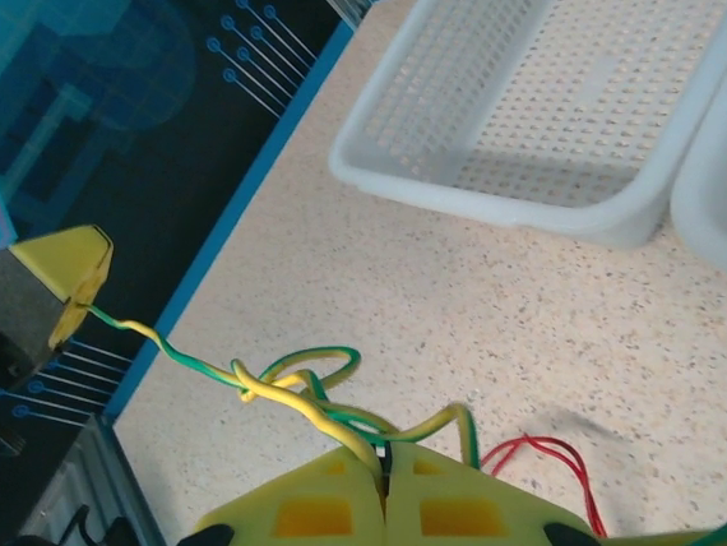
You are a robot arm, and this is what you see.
<question>Can you tell if the surface at [254, 365] is more than 40 centimeters away from the camera? Return a boolean.</question>
<answer>True</answer>
<question>Can you tell if the surface at [466, 531] is more than 5 centimeters away from the camera? Return a boolean.</question>
<answer>True</answer>
<question>Can you tell if the surface at [55, 263] is more than 10 centimeters away from the camera? Return a boolean.</question>
<answer>True</answer>
<question>Can you tell if the surface at [292, 0] is more than 40 centimeters away from the camera? Return a boolean.</question>
<answer>True</answer>
<question>Can you tell if the surface at [111, 111] is more than 100 centimeters away from the camera? Return a boolean.</question>
<answer>False</answer>
<question>Can you tell if the surface at [454, 471] is more than 5 centimeters away from the camera? Return a boolean.</question>
<answer>True</answer>
<question>What depth does the camera see the surface at [496, 209] at? Roughly is fine.</question>
<answer>27 centimeters.</answer>
